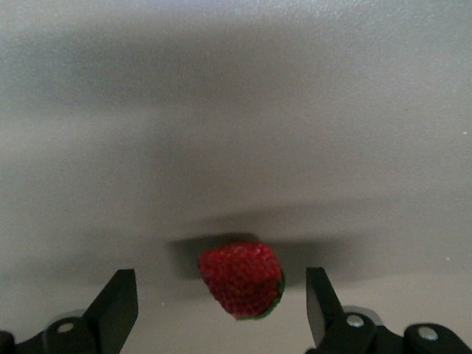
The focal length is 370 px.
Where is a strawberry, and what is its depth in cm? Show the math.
Position in the image: (240, 279)
Edge pixels: (229, 242), (259, 318)
Span in pixels = sqrt((259 - 229)**2 + (318 - 242)**2) = 82 px
True span ~ 3.3 cm
Depth = focal length * true span / span in pixels = 370 * 3.3 / 82 = 14.9 cm
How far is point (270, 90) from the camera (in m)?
0.133
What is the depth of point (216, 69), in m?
0.131
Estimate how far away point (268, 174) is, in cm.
14.5
